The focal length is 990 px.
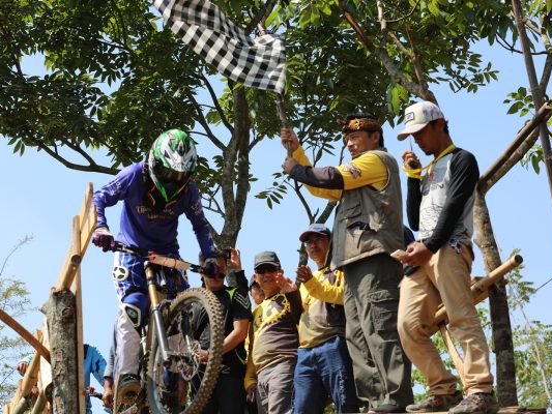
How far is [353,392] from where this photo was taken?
25.7 ft

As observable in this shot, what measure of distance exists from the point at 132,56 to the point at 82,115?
1.44 m

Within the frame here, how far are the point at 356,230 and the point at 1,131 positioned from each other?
9.66m

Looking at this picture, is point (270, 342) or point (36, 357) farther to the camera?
point (36, 357)

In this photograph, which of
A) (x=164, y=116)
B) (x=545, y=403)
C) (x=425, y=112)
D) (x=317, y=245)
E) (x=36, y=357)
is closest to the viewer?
(x=425, y=112)

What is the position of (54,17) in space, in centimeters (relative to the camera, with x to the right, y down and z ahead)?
(-363, -312, 1616)

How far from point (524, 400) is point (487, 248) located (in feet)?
82.8

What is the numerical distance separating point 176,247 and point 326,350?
1.67 meters

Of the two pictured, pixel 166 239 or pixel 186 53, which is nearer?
pixel 166 239

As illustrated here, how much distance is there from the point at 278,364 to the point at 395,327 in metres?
1.68

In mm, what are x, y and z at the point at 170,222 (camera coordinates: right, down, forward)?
(-920, 131, 8579)

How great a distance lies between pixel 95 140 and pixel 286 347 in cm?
776

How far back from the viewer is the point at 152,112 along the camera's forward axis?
15.1 metres

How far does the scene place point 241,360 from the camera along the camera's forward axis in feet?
29.2

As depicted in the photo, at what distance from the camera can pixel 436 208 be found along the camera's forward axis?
22.5 ft

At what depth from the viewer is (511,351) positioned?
7.88m

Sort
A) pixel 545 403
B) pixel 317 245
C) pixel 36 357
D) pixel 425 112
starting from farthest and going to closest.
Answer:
pixel 545 403
pixel 36 357
pixel 317 245
pixel 425 112

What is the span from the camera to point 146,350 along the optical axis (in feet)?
26.8

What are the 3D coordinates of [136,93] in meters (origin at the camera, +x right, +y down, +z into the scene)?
(-2.17, -1.76, 15.28)

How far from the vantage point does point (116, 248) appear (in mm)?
8024

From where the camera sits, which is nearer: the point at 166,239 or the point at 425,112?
the point at 425,112

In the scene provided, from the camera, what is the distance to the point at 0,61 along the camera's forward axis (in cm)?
1546

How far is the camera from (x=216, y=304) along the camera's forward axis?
767 cm
